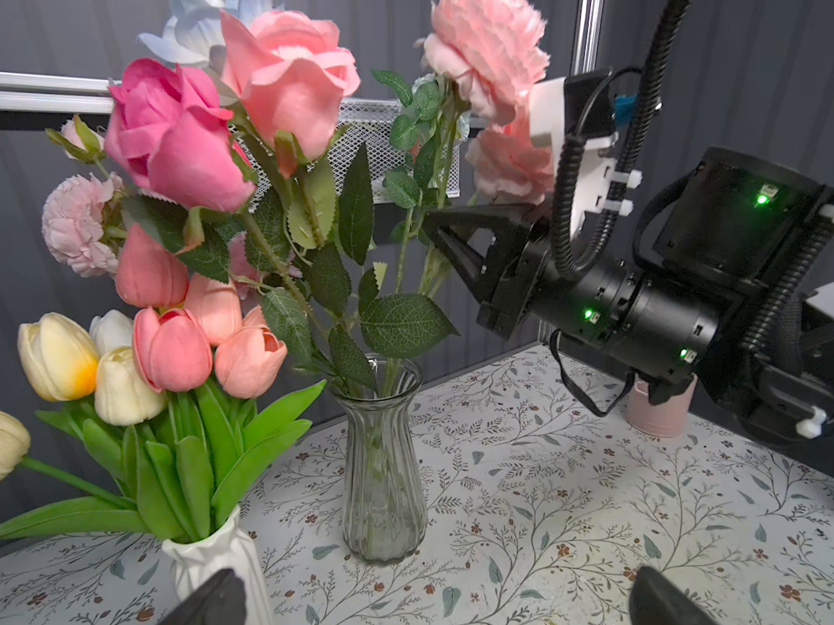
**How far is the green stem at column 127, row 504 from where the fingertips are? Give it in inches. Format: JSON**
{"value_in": 9.8}

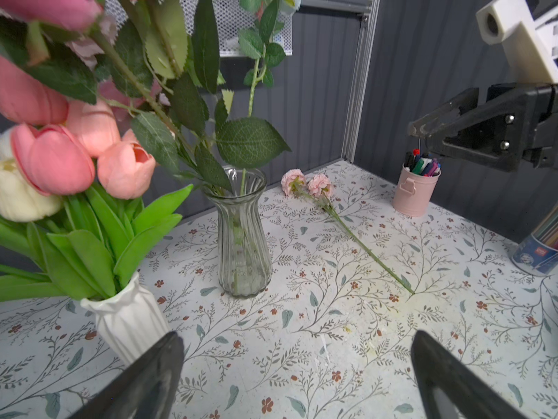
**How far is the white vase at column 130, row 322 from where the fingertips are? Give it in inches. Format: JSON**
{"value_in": 9.5}

